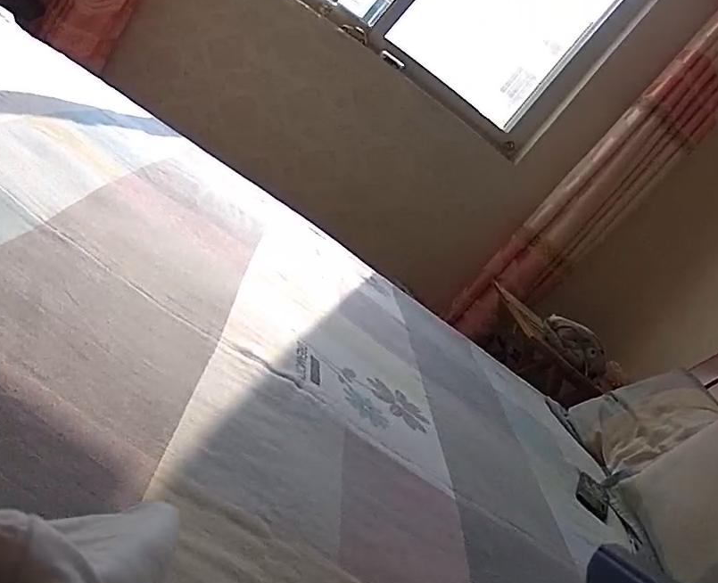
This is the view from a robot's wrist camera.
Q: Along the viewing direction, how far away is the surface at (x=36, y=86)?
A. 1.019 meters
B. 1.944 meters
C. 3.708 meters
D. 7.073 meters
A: A. 1.019 meters
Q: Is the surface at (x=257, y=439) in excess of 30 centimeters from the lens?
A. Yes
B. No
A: A. Yes
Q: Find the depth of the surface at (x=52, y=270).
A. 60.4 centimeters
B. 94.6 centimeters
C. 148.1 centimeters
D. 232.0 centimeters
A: A. 60.4 centimeters
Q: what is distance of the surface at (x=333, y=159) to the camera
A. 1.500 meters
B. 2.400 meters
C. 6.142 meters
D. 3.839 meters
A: B. 2.400 meters
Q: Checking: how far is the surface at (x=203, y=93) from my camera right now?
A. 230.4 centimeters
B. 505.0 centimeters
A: A. 230.4 centimeters
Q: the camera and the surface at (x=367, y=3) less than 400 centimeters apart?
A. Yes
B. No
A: A. Yes
